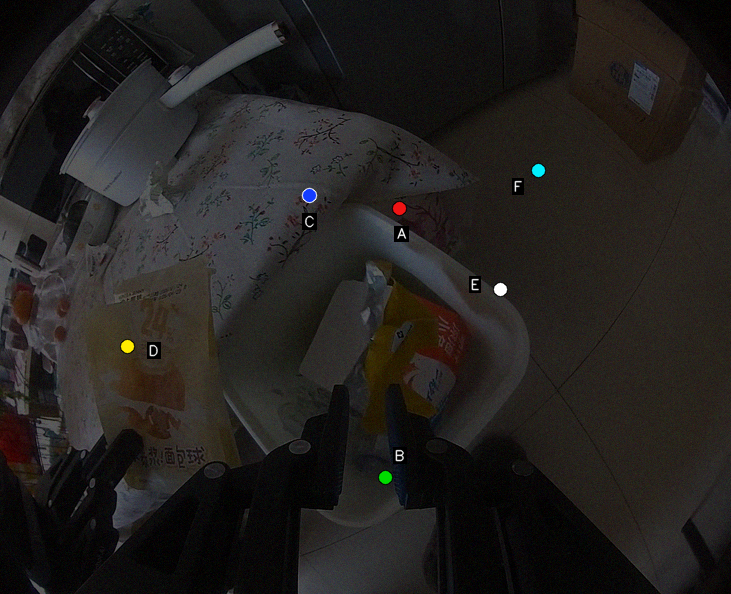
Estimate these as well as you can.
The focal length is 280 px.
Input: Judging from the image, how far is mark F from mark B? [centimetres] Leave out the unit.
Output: 62
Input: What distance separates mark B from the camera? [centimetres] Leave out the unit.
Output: 25
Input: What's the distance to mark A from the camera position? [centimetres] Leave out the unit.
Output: 26
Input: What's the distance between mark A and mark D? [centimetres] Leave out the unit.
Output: 26
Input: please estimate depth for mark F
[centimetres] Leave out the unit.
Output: 45
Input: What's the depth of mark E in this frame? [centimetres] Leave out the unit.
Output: 43
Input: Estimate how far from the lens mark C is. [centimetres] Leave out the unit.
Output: 19
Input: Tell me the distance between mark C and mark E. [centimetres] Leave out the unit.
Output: 36
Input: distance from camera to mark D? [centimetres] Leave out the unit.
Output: 13
